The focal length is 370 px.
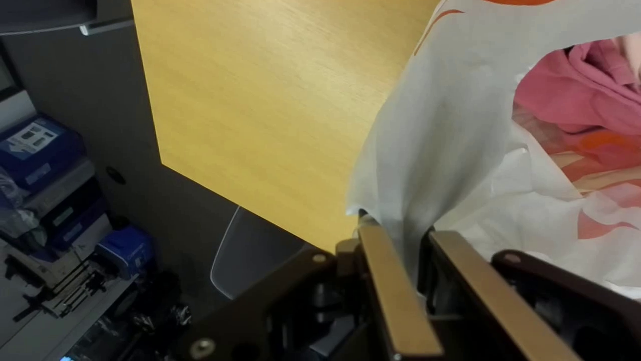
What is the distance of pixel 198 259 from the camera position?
143.03 inches

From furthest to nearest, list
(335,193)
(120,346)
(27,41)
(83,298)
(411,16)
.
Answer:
(120,346)
(83,298)
(27,41)
(335,193)
(411,16)

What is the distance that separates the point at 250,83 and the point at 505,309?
57.7 centimetres

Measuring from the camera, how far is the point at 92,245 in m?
3.61

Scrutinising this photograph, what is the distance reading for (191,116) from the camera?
730 mm

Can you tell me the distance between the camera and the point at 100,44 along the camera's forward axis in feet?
6.96

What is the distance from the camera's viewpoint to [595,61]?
0.30 m

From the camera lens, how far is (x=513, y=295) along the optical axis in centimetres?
9.3

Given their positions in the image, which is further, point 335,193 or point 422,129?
point 335,193

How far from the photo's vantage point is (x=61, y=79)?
2554 mm

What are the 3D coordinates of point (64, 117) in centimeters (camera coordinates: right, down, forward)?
(-201.7, -51.5, 288.6)

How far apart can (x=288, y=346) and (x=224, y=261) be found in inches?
36.52

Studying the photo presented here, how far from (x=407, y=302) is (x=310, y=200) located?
2.176ft

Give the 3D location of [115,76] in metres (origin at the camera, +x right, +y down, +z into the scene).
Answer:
(-1.264, -0.650, 2.250)

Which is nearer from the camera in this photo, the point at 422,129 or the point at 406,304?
the point at 406,304

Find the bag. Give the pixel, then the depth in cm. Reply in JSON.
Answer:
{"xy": [450, 115], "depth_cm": 14.3}

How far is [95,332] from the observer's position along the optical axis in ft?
14.09
